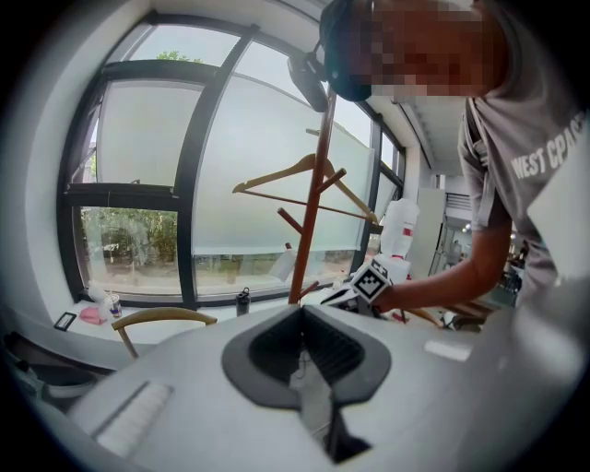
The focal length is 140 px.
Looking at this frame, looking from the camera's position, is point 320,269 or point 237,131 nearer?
point 237,131

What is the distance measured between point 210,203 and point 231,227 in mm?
201

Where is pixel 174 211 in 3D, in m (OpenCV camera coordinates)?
(-0.626, -0.136, 0.567)

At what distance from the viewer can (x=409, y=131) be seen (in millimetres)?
1415

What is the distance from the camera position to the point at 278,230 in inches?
41.37

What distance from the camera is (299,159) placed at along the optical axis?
3.284 feet

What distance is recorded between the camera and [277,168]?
92.5 cm

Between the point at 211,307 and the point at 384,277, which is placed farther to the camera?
the point at 211,307

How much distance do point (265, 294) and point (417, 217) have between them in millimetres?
1399

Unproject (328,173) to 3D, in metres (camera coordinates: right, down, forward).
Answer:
(0.090, -0.187, 0.376)

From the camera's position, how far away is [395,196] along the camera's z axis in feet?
6.45

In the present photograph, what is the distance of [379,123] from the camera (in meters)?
1.32

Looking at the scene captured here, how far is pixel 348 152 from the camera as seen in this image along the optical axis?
1.25 meters

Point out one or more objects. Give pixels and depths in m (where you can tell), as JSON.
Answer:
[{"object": "wooden hanger", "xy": [304, 179]}, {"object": "stand", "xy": [308, 230], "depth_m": 0.375}]

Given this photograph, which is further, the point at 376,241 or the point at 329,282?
the point at 376,241

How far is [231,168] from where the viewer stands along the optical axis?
2.516ft

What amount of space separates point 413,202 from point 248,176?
4.241 feet

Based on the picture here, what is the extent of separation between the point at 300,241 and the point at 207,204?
689 mm
